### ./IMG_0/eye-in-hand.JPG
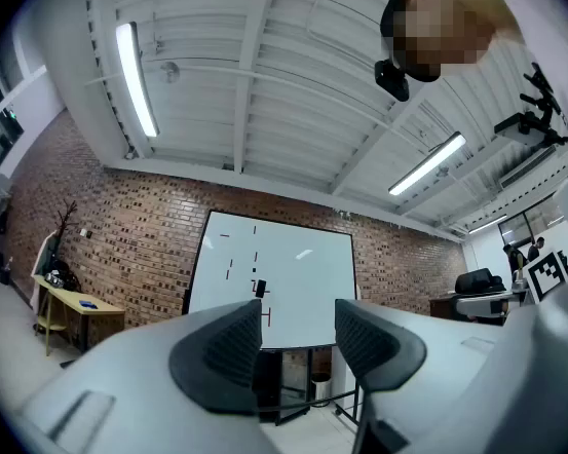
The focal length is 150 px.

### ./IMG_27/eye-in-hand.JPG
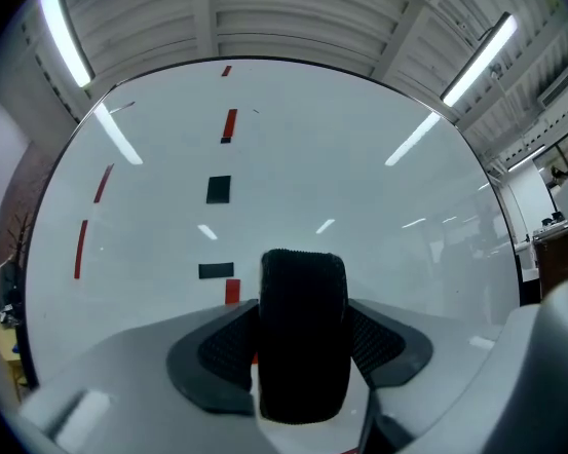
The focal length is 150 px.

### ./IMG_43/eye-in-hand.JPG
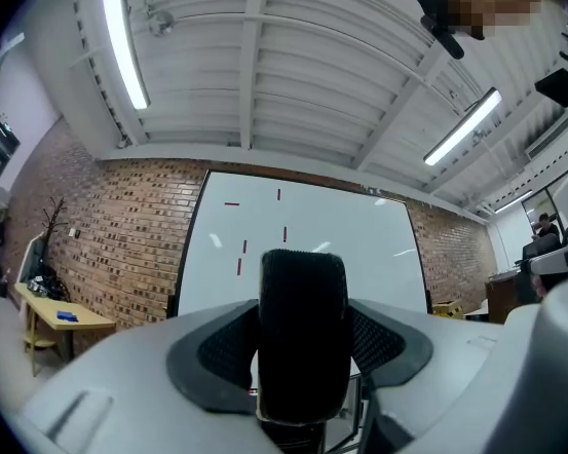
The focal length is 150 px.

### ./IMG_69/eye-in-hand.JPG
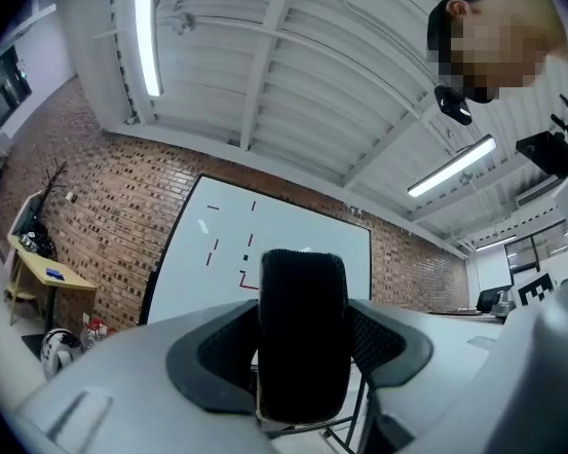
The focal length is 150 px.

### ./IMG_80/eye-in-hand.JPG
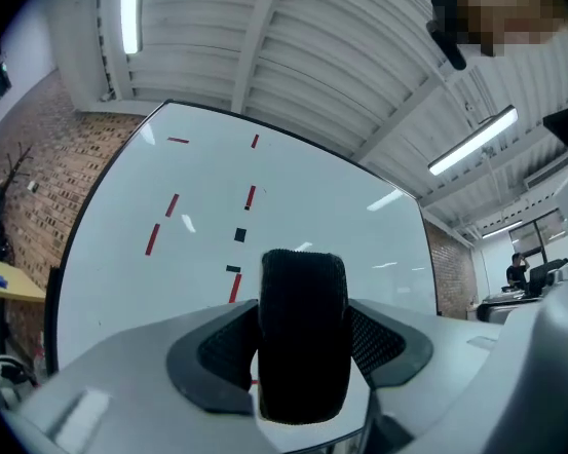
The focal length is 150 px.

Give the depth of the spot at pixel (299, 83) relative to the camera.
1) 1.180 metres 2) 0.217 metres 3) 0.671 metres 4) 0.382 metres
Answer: 1
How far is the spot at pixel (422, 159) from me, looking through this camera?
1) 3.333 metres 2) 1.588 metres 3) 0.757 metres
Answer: 2
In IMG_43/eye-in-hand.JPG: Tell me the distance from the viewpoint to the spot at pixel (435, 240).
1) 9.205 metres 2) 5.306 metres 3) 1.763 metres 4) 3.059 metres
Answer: 3
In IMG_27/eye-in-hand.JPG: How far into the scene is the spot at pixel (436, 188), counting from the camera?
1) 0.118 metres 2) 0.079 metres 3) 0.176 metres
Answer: 3
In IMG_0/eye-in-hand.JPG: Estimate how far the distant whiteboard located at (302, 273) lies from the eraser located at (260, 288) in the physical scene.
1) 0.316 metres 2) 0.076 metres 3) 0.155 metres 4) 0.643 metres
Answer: 1
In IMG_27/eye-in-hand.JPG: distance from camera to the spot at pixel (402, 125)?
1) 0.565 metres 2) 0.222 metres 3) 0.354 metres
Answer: 2
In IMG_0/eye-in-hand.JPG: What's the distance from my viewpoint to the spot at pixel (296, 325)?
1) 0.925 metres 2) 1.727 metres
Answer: 1
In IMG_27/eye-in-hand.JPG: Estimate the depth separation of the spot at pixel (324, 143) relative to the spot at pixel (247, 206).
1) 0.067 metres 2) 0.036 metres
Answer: 2
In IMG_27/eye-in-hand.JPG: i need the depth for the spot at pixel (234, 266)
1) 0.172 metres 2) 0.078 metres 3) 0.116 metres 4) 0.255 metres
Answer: 3
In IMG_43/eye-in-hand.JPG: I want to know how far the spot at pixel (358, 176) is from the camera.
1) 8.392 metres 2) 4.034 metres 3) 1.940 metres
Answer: 3
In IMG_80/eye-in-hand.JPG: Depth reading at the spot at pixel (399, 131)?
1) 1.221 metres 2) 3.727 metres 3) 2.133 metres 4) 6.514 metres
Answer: 1
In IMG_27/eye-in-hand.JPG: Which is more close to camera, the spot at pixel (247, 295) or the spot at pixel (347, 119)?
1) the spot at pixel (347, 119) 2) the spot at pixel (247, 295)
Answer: 2
